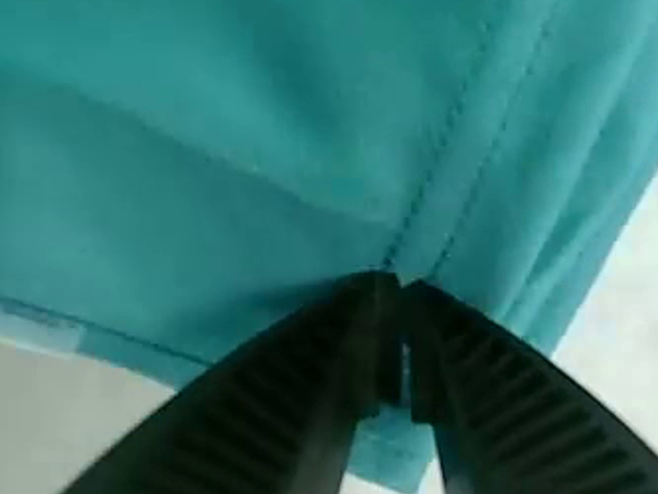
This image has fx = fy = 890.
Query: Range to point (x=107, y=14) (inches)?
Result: 5 in.
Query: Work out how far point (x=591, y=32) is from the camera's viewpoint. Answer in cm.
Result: 12 cm.
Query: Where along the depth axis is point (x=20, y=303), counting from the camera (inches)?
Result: 6 in.
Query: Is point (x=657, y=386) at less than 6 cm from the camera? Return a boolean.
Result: False
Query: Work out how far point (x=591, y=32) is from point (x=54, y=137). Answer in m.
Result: 0.08 m.
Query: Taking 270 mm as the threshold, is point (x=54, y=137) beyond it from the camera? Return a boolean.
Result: False
